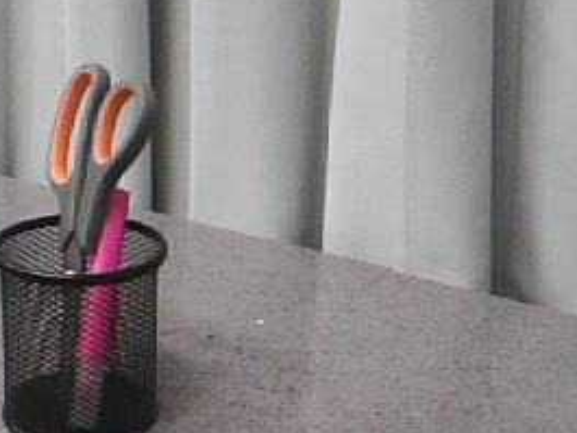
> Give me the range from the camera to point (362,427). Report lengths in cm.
56.5 cm from the camera.
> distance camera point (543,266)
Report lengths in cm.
It's about 78.2 cm away.
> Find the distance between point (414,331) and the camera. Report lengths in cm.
68.2 cm, roughly.
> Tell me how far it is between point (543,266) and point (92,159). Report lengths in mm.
Somewhere around 378 mm.
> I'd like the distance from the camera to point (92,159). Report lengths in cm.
About 54.0 cm from the camera.
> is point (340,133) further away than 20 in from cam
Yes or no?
yes
